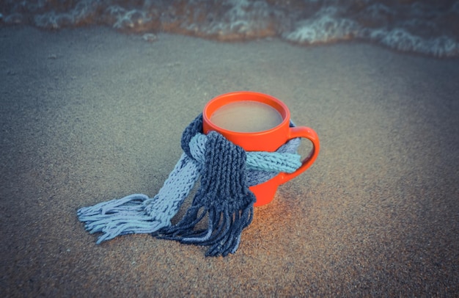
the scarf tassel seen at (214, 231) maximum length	10 centimeters
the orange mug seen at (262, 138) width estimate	11 centimeters
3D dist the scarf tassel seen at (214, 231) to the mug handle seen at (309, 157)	12 centimeters
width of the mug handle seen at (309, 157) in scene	3 centimeters
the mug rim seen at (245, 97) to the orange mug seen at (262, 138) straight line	7 centimeters
